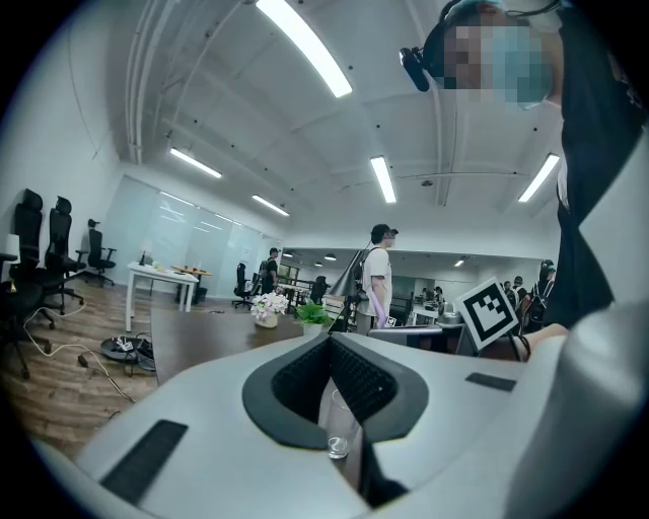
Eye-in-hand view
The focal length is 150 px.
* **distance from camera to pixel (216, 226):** 3.7 m
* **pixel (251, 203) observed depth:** 4.5 m
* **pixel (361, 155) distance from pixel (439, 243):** 2.7 m
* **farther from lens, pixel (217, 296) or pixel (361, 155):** Pixel (217, 296)
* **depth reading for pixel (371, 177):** 3.3 m
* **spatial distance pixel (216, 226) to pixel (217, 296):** 2.0 m
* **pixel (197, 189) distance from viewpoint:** 3.1 m
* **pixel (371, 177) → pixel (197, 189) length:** 4.5 m
